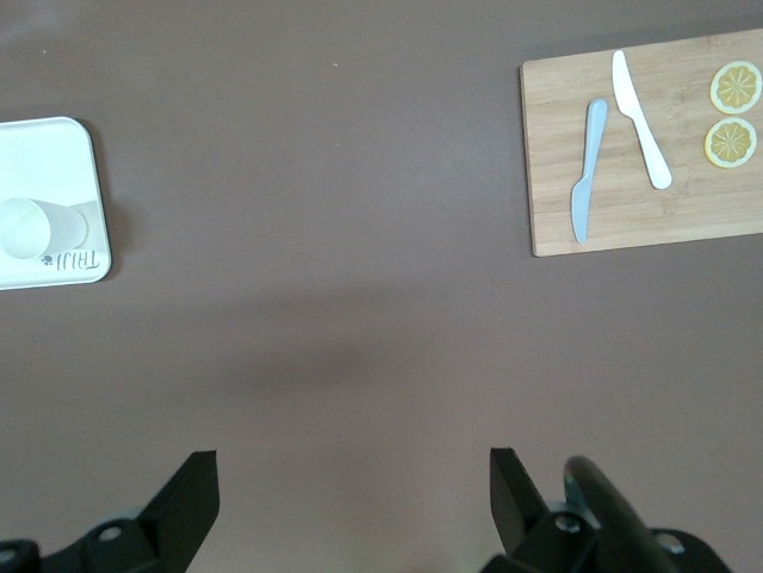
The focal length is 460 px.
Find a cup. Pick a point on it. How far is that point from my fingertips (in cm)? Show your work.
Where the fingertips would meet: at (353, 456), depth ~ 16.4 cm
Cup: at (36, 227), depth ~ 56.1 cm
Ahead = object depth - fingertip depth = 56.1 - 16.4 = 39.7 cm
Right of the fingertips ~ -41.6 cm
Down from the fingertips ~ -13.5 cm
Total distance = sqrt(ahead**2 + right**2 + down**2) = sqrt(39.7**2 + (-41.6)**2 + (-13.5)**2) = 59.1 cm
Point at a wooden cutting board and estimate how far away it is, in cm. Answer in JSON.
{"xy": [711, 202], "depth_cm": 57.2}
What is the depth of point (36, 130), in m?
0.608
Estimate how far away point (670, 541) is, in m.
0.095
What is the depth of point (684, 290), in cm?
60.2
